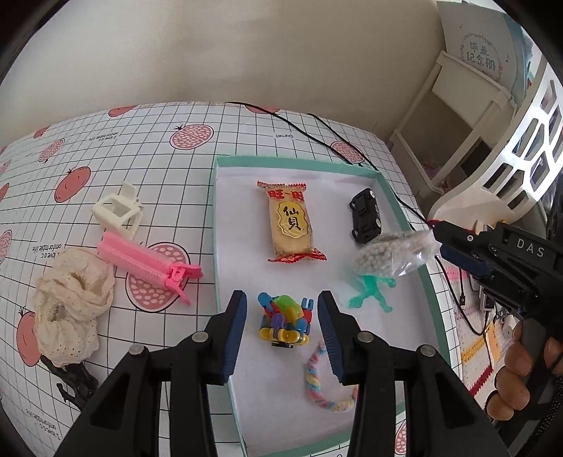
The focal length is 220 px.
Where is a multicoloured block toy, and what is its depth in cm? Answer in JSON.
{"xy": [286, 321], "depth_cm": 14.8}
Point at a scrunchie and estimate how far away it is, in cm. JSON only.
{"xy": [311, 378], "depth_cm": 15.9}
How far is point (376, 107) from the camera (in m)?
0.421
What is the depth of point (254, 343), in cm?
16.6
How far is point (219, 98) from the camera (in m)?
0.393
